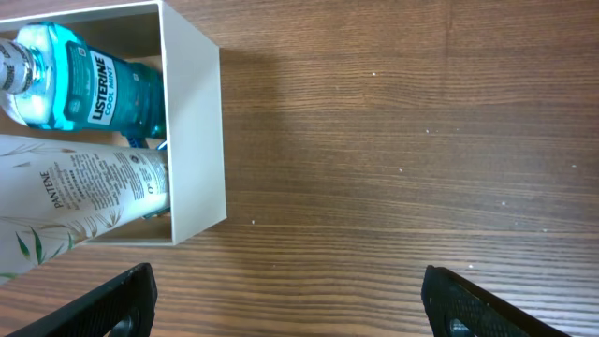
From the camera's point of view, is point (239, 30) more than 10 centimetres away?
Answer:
Yes.
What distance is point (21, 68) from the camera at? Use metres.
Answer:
0.188 metres.
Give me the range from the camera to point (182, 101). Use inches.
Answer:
9.6 inches.
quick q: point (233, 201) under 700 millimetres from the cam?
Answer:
Yes.
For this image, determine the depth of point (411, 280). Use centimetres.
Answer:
30.2 centimetres.
